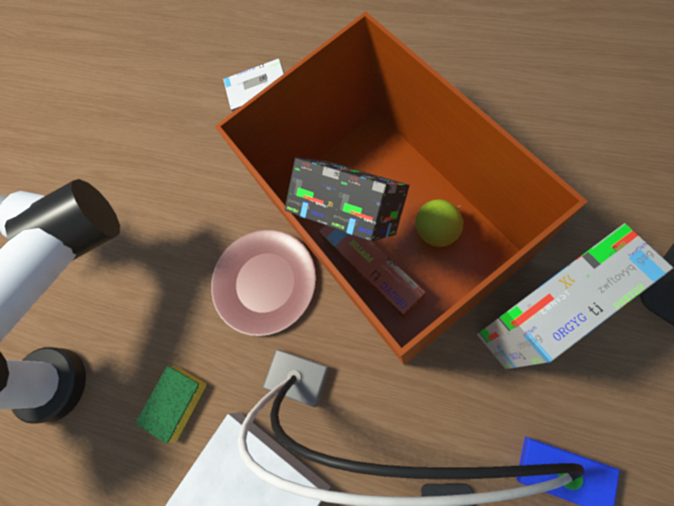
what depth is the plate near (263,282) at
Round it. -> It's 72cm away.
Which is the closer of the two, the box near (575,300) or the sponge near (171,404)? -> That's the box.
Need depth of point (225,104) from the camera. Round it. -> The camera is 85cm from point (225,104).
please estimate depth for point (49,224)
Round it. -> I'd say 55cm.
From where this photo was taken, how far away is point (297,479)? Round it. -> 58cm, roughly.
Point (371,150) or point (544,271), farther from camera? -> Farther: point (371,150)
What is the depth value of point (462,282)? Round it. -> Close to 66cm.
Determine whether point (282,140) is positioned at a distance of less than 94cm from the camera. Write 1 for yes and 0 for no. -> 1
